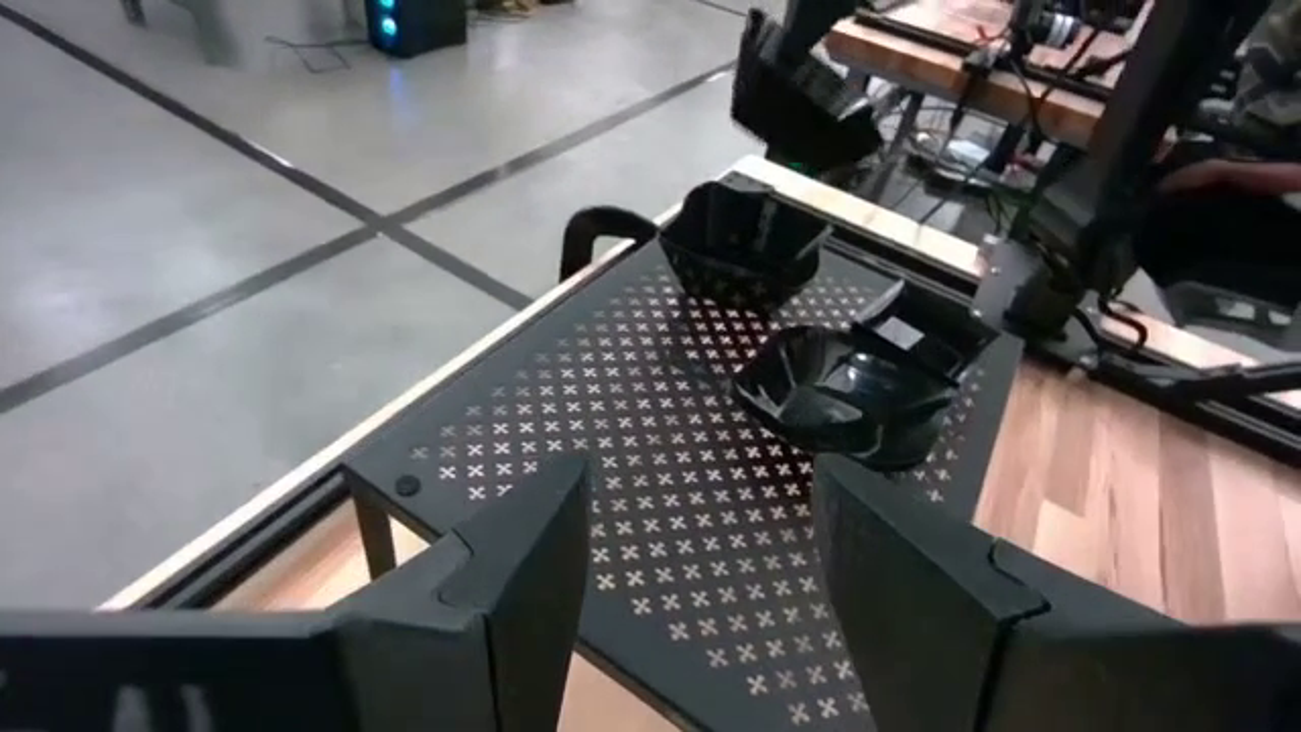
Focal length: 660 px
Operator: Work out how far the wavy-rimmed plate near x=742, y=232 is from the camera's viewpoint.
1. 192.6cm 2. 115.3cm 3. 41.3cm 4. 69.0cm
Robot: 3
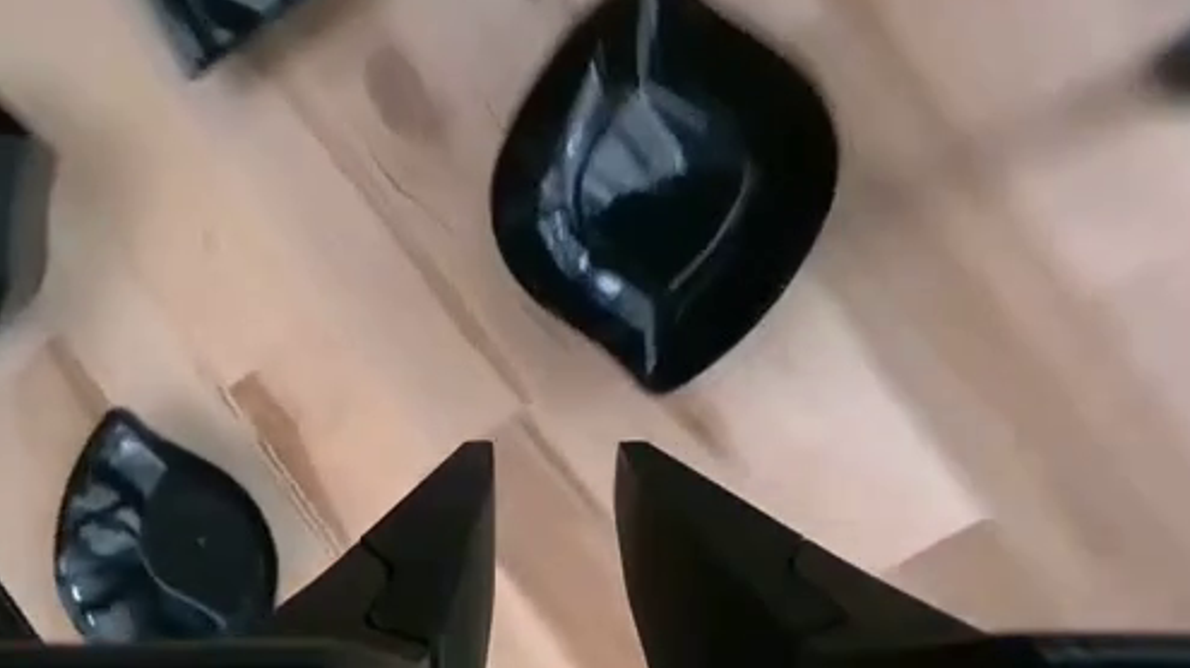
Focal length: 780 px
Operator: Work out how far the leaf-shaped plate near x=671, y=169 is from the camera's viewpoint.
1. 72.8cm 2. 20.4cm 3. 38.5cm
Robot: 2
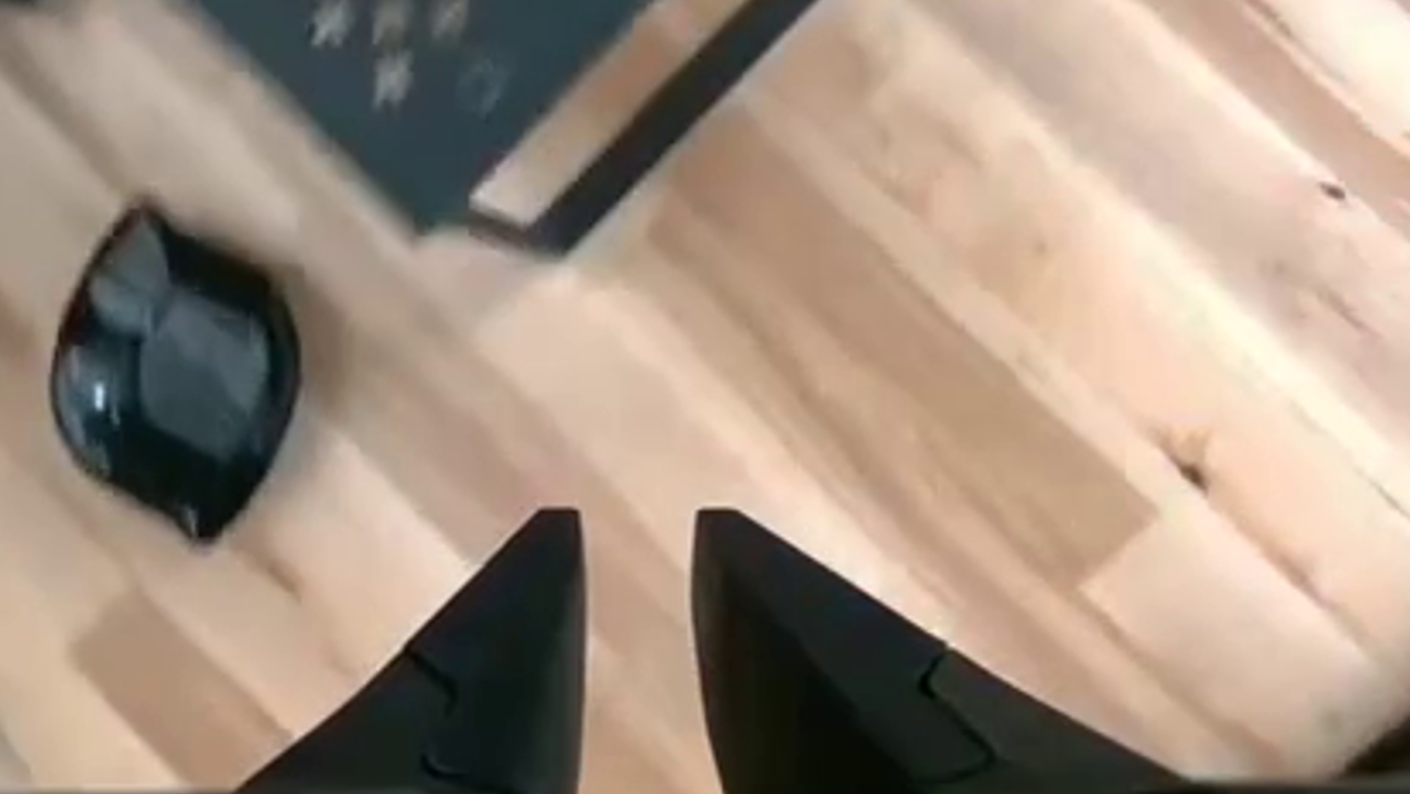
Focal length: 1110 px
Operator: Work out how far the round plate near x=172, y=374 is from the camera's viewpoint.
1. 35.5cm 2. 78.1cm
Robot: 1
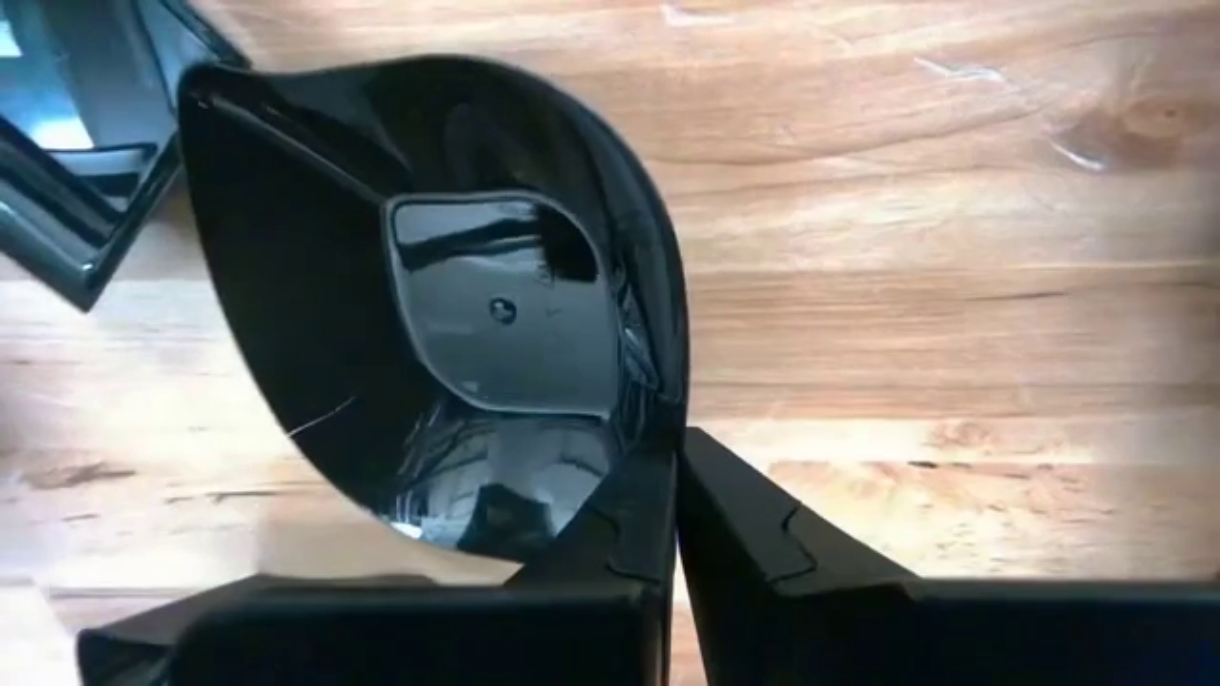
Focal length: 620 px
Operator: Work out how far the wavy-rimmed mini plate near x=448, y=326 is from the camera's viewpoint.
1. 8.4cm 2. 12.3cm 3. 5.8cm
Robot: 2
